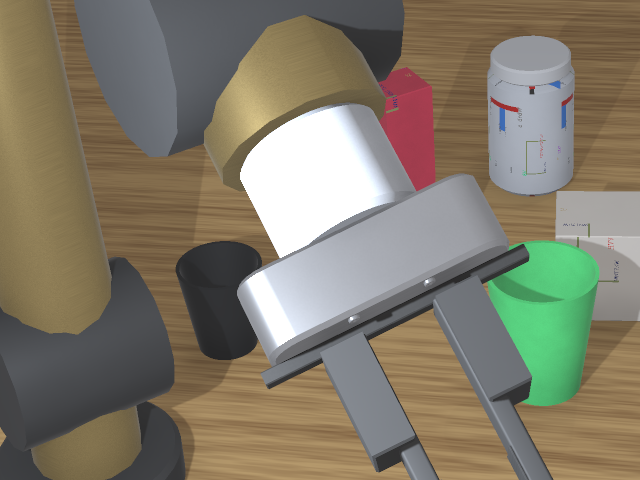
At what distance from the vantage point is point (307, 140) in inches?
27.65

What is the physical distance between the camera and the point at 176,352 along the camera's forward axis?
4.532ft

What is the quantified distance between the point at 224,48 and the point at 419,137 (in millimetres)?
653

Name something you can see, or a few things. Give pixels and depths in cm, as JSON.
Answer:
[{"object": "jar", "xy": [531, 115], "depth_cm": 148.5}]

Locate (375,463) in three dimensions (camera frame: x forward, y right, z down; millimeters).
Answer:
(689, 22, 89)

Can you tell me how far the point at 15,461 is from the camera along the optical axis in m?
1.228

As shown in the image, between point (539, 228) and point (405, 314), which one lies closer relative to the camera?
point (405, 314)

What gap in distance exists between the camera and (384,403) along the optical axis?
68.1 centimetres

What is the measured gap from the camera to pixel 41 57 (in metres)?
1.069

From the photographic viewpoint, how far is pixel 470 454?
1.253 m

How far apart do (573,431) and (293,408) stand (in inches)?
8.34

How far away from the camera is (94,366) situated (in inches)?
45.01

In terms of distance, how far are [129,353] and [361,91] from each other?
0.481 m

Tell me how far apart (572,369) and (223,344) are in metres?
0.275

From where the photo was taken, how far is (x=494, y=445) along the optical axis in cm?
126.0

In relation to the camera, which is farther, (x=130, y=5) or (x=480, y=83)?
(x=480, y=83)

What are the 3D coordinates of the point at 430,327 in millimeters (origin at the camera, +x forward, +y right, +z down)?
(1385, 89, 70)

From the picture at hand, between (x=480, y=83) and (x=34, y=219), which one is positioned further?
(x=480, y=83)
